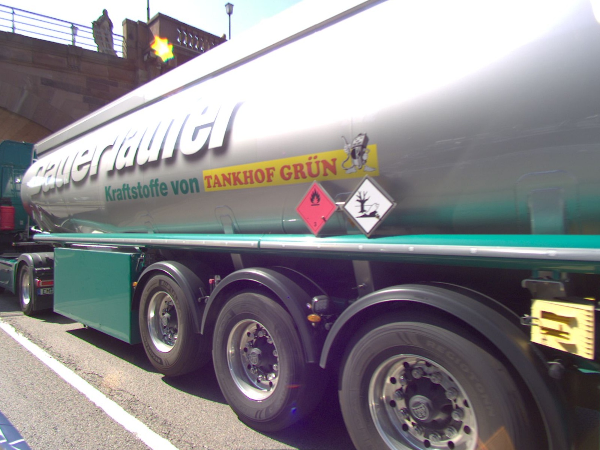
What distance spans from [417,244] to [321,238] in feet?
2.08

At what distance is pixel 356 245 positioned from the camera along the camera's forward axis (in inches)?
87.3

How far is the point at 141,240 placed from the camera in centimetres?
396

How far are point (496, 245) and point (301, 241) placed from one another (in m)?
1.17

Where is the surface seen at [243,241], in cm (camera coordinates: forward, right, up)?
(283, -43, -12)

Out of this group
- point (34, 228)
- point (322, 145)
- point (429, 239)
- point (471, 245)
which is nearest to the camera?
point (471, 245)

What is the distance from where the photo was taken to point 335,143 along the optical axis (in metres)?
2.43

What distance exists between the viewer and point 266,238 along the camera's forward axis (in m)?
2.78

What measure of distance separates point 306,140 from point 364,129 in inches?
16.7

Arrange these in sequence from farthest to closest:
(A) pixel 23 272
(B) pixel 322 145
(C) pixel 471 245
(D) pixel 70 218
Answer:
(A) pixel 23 272 > (D) pixel 70 218 > (B) pixel 322 145 > (C) pixel 471 245

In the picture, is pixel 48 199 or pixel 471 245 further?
pixel 48 199

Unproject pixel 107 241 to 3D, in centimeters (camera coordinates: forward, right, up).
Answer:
(454, -239, -20)

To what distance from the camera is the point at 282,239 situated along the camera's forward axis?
2.66 meters

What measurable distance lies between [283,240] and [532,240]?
147 centimetres

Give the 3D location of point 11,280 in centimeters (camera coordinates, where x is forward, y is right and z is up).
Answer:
(740, -591, -111)

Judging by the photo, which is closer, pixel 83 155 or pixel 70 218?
pixel 83 155

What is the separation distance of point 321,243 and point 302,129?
2.68 feet

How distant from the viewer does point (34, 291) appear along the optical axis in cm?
687

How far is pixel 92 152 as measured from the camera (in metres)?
5.20

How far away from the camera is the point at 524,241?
171 cm

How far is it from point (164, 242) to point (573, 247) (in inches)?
123

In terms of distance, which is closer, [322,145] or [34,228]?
[322,145]

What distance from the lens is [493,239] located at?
1792mm
